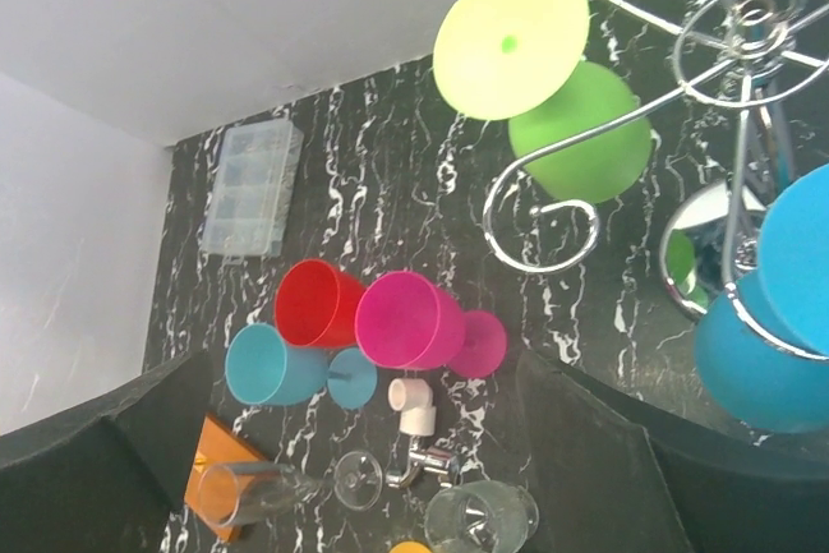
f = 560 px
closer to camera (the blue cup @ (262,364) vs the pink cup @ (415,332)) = the pink cup
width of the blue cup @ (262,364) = 4 inches
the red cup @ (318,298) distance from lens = 23 inches
